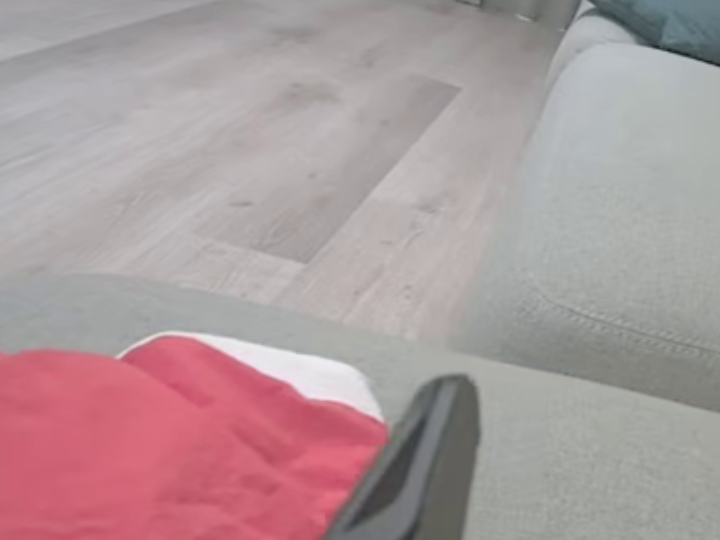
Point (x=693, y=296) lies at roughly 611 millimetres from the camera.
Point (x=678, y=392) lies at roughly 576 millimetres from the camera.
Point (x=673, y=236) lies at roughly 681 millimetres from the camera.
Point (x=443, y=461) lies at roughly 92 millimetres from the camera.
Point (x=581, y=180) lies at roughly 805 millimetres from the camera.
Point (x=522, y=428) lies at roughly 398 millimetres from the camera.
